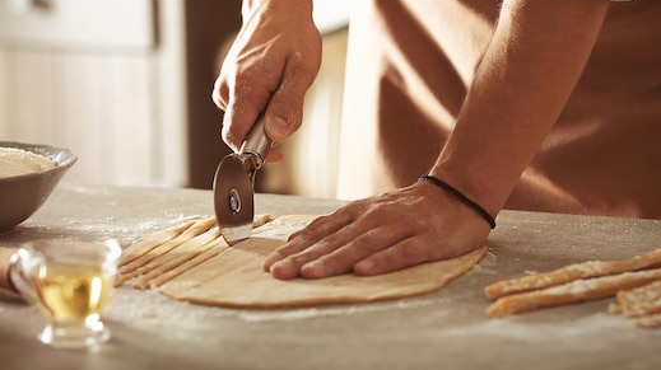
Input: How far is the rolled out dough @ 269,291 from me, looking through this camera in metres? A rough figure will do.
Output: 1.3 m
